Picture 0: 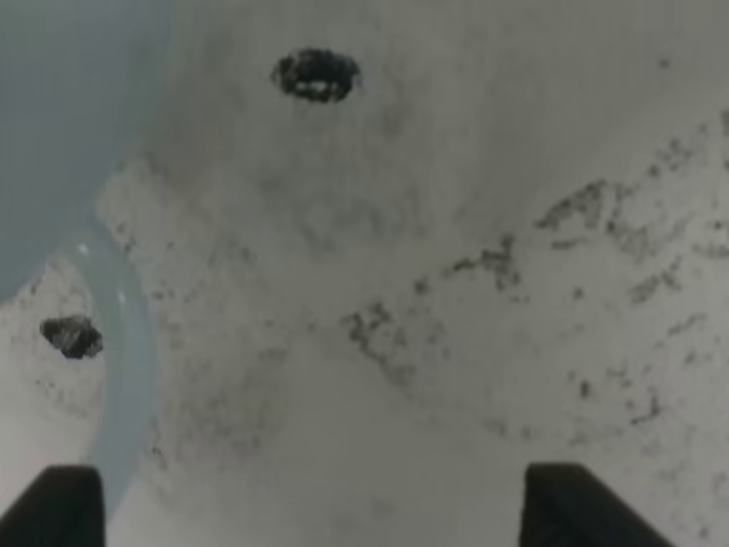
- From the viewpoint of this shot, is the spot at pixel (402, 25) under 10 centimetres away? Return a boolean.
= false
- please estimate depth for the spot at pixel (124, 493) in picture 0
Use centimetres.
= 20.6
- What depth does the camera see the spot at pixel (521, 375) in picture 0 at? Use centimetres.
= 16.4
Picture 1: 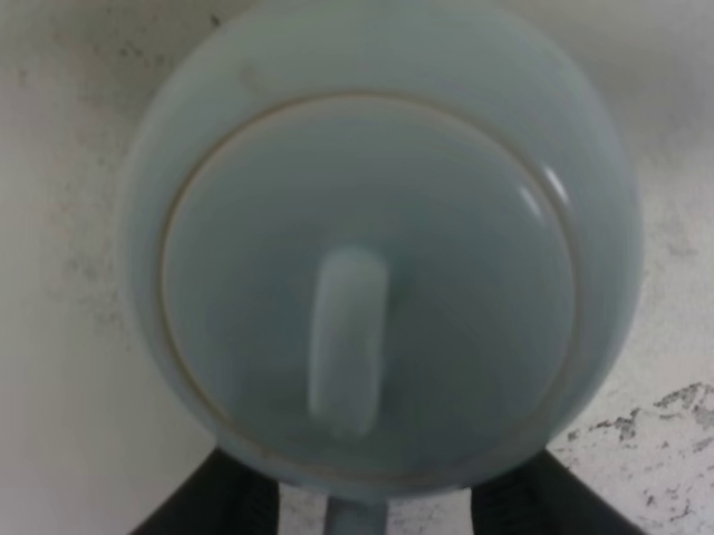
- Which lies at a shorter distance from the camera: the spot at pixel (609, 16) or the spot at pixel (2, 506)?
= spot at pixel (609, 16)
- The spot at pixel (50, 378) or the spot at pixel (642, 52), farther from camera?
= spot at pixel (50, 378)
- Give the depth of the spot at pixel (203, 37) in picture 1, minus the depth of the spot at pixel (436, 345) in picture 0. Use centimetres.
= -2.6
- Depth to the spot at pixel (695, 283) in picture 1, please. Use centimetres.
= 14.7
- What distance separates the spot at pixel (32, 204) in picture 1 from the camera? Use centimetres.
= 15.6
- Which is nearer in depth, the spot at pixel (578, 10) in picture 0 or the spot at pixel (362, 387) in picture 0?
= spot at pixel (578, 10) in picture 0
